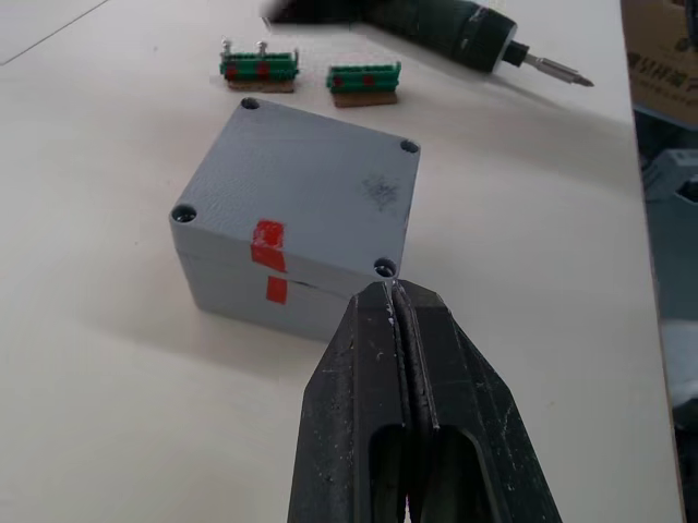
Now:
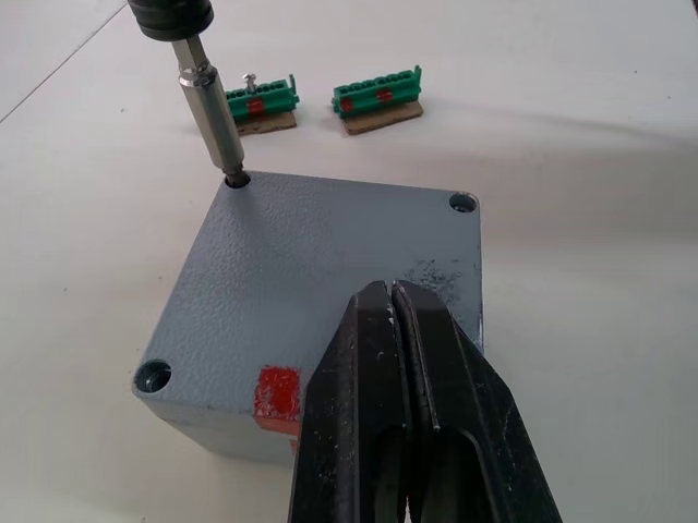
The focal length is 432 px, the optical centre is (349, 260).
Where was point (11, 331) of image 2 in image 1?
[41, 203]
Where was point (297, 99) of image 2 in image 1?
[297, 72]
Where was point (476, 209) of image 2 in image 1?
[417, 152]
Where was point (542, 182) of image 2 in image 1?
[480, 168]
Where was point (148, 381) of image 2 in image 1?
[179, 218]
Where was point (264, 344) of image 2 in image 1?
[263, 207]
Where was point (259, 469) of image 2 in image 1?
[233, 324]
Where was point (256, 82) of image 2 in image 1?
[267, 50]
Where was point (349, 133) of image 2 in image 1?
[336, 105]
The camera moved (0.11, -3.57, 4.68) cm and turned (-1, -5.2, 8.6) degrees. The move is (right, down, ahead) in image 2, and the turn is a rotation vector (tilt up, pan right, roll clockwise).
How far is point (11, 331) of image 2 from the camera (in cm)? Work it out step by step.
Match in image 1: (41, 203)
Lens distortion: small
Without the rotation = (41, 203) rotated by (1, 5.2, -8.6) degrees = (91, 240)
Shift in y = 240 - 331 = -91 px
Pixels from centre = 240 - 260 = -20 px
Depth = (focal length * move down - pixels from centre * move ahead) / shift = (432 * (-3.57) - (-20) * 4.68) / (-91) = (-1542.24 - (-93.6)) / (-91) = -1448.64 / (-91) = 15.9 cm
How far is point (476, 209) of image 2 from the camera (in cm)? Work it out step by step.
Match in image 1: (417, 152)
Lens distortion: small
Without the rotation = (417, 152) rotated by (1, 5.2, -8.6) degrees = (440, 130)
Shift in y = 130 - 209 = -79 px
Pixels from centre = 130 - 260 = -130 px
Depth = (focal length * move down - pixels from centre * move ahead) / shift = (432 * (-3.57) - (-130) * 4.68) / (-79) = (-1542.24 - (-608.4)) / (-79) = -933.84 / (-79) = 11.8 cm
